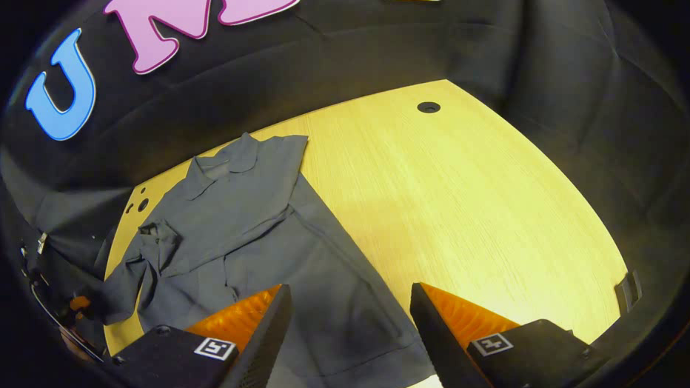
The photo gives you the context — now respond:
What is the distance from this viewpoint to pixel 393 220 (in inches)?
13.46

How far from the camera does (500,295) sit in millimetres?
222

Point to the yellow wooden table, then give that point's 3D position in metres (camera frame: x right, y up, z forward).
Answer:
(461, 198), at (0.179, -0.008, 0.334)

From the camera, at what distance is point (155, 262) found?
1.141ft

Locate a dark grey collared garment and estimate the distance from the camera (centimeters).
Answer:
(261, 242), 36.2 centimeters

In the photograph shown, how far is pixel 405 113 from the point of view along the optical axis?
0.519m

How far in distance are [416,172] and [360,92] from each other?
0.332 metres

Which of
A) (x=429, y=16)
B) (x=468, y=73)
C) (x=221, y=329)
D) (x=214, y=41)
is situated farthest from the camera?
(x=468, y=73)

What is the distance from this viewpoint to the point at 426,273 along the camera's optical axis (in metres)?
0.274

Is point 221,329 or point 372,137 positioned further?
point 372,137

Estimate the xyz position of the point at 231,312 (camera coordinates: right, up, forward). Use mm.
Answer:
(-60, -71, 101)

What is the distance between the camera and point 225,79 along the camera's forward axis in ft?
1.354

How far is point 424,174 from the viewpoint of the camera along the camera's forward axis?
385mm

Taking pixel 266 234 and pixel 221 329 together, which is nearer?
pixel 221 329

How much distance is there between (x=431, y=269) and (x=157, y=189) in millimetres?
767

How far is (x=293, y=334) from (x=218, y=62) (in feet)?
1.820

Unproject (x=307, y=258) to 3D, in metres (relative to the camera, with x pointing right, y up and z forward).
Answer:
(-0.053, -0.105, 0.325)

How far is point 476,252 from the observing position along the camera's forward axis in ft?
0.892

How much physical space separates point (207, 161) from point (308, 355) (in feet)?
1.847
